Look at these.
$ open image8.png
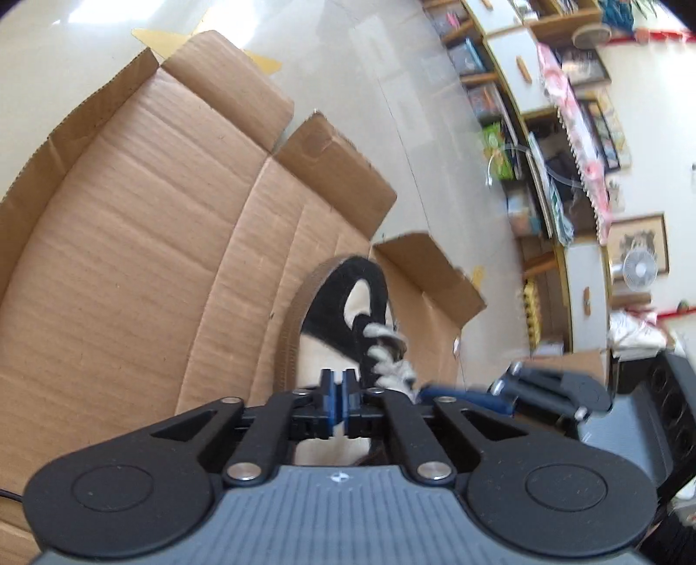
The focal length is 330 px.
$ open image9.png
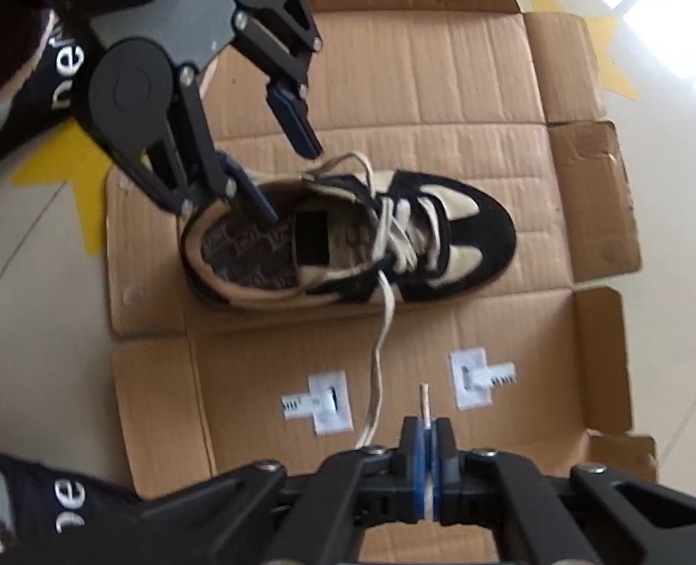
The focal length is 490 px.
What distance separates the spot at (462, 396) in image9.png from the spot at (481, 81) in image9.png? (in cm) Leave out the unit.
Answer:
27.9
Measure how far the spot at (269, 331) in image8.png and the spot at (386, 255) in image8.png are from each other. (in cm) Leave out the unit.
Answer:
18.4
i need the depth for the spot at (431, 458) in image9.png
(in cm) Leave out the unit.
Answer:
10.7
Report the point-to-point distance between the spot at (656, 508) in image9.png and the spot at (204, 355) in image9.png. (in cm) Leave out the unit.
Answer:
35.2
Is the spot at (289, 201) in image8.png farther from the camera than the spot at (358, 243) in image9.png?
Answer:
no
